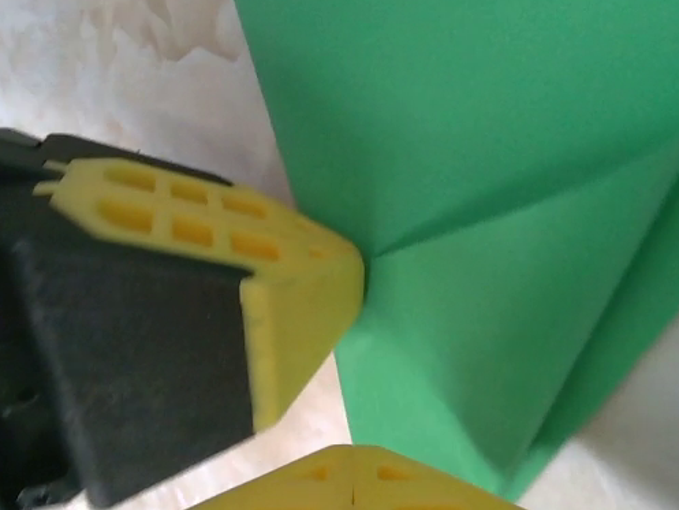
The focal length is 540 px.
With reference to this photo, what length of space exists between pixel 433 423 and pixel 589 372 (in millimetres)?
37

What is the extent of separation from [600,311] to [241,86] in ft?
0.34

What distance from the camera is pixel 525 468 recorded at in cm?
10.5

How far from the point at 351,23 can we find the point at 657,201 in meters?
0.07

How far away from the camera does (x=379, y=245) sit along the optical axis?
119 mm

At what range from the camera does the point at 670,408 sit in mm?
86

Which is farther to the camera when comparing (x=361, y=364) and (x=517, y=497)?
(x=361, y=364)

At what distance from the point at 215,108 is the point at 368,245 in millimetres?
64

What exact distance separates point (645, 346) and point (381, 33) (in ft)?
0.26

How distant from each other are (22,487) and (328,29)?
0.11m

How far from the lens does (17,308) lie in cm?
8.0

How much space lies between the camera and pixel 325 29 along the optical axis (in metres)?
0.12

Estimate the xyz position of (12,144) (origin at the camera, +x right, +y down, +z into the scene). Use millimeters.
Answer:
(-61, -21, 103)

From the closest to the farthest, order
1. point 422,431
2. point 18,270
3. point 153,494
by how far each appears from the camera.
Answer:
point 18,270 < point 422,431 < point 153,494

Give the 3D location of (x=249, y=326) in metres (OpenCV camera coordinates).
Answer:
(-0.015, 0.012, 0.090)

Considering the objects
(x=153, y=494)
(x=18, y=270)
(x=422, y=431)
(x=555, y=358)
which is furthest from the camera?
(x=153, y=494)

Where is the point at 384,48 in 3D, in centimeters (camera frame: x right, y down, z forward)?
(0.9, -4.3, 11.2)

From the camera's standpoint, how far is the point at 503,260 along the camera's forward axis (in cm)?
10.2

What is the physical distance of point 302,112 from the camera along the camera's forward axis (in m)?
0.13

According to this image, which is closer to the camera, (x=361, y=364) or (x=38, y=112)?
(x=361, y=364)

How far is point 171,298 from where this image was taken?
0.08 meters

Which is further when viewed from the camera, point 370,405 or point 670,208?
point 370,405

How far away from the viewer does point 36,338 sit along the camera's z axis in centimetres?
7.8
